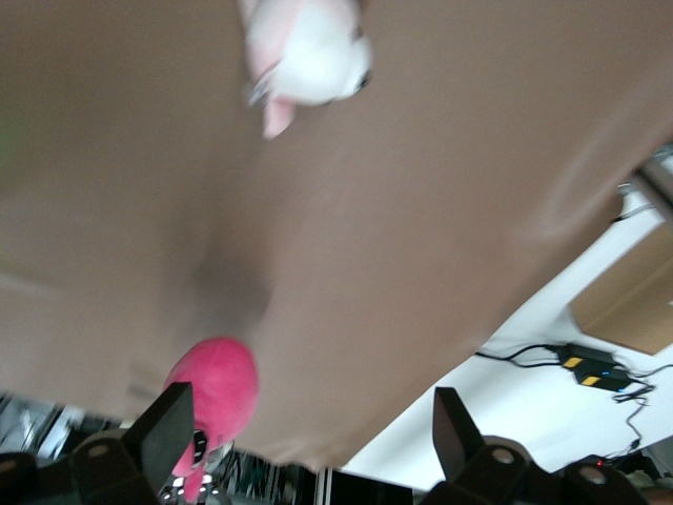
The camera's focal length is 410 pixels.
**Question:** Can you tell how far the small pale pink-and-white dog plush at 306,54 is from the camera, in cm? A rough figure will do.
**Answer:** Roughly 33 cm from the viewpoint.

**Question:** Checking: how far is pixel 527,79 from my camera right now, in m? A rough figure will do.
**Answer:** I'd say 0.49 m.

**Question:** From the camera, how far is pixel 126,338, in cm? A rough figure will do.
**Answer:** About 91 cm.

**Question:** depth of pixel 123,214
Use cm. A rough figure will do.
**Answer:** Roughly 68 cm.

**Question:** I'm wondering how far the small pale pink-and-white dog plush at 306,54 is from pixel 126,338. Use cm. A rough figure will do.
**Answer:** It's about 82 cm.

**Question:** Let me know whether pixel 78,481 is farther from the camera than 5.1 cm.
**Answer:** Yes.

